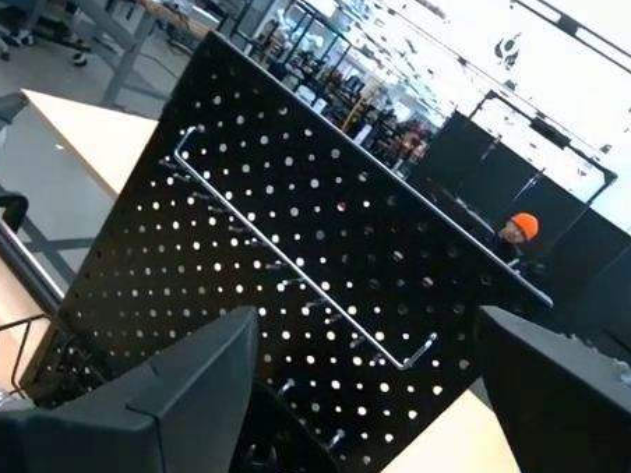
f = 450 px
From where the camera sits, does the board at pixel x=267, y=297 lie nearer than the person at pixel x=518, y=228?
Options: No | Yes
Yes

From where the camera sits, does pixel x=182, y=289 lie nearer than pixel x=298, y=53?
Options: Yes | No
Yes

From where the camera sits, does pixel x=573, y=56 lie nearer than pixel x=205, y=64?
Options: Yes | No
No

From where the camera sits, does pixel x=626, y=313 lie nearer than pixel x=309, y=415?
Options: No | Yes
No

At what distance from the camera does pixel x=628, y=194 appear?
Options: 3.17 meters | 0.40 meters | 0.80 meters | 1.59 meters
3.17 meters

